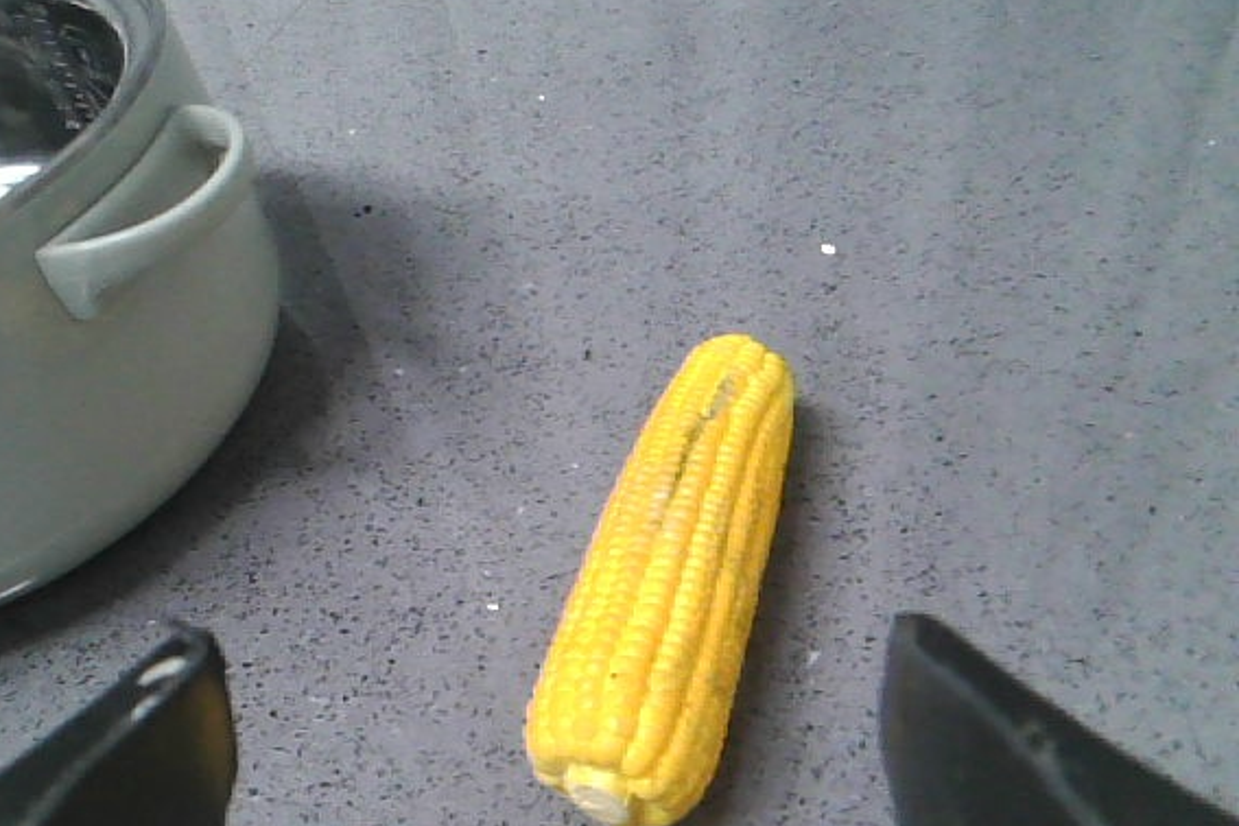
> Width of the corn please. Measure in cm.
I'd put it at 4.8 cm.
